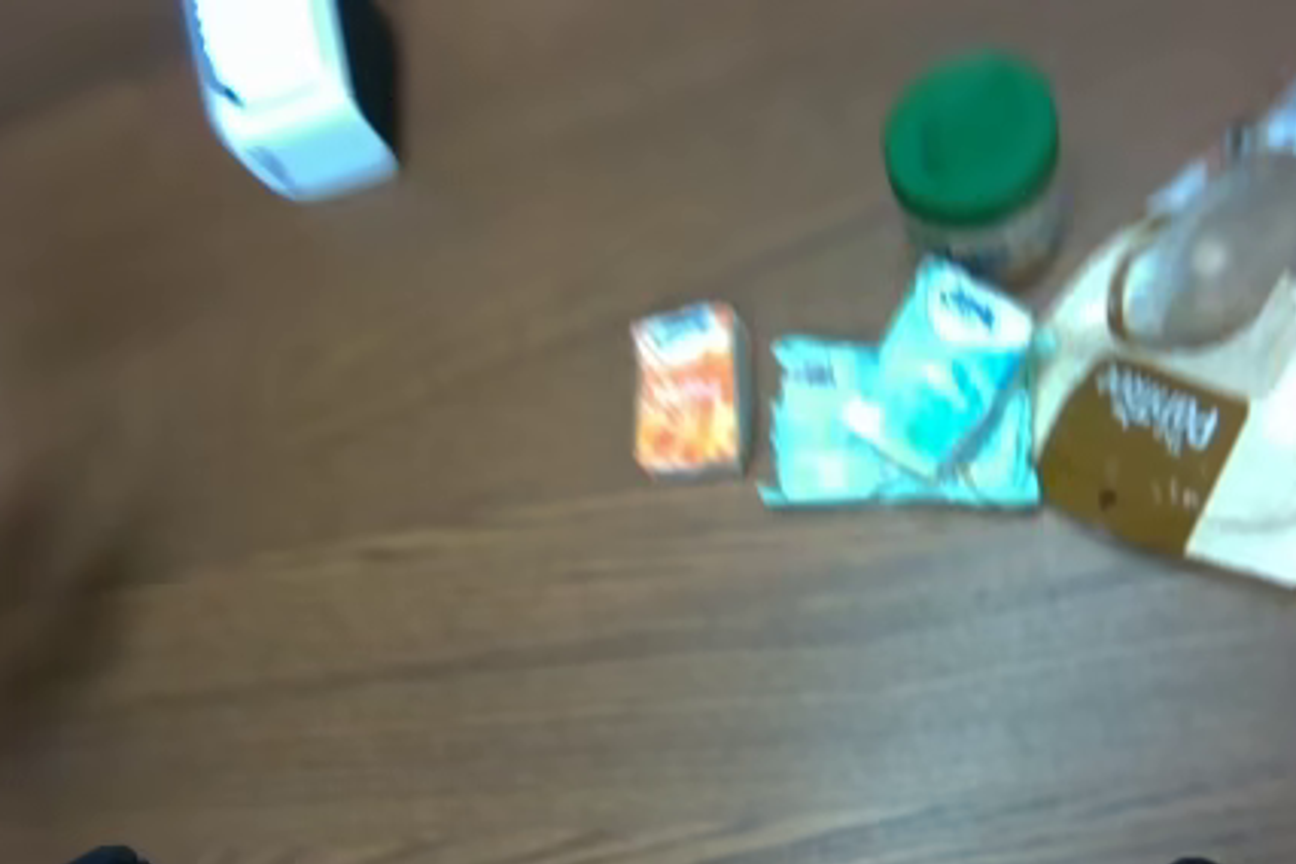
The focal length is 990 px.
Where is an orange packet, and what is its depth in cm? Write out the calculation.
Location: (695, 384)
Endpoints: (692, 305), (692, 476)
Apparent span = 476 - 305 = 171 px
Physical span ≈ 8.2 cm
Distance from the camera = focal length · physical span / apparent span = 990 · 8.2 / 171 = 47.5 cm
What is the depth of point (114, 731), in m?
0.59
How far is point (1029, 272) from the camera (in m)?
0.44
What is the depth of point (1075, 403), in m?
0.40
